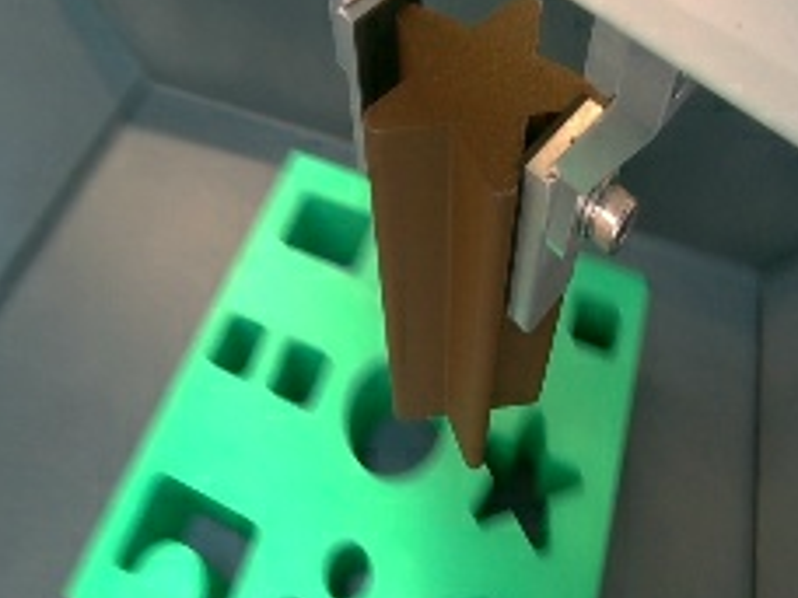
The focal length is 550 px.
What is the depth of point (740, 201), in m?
0.343
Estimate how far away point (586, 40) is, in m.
0.317
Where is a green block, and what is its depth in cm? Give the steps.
Position in the image: (260, 540)
Edges: (163, 409), (605, 566)
Size in the image = √((605 - 163)² + (566 - 409)²) = 469 px
Physical size ≈ 23.0 cm
Distance from the camera = focal length · physical size / size in the image = 550 · 23.0 / 469 = 27.0 cm
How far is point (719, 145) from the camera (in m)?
0.327
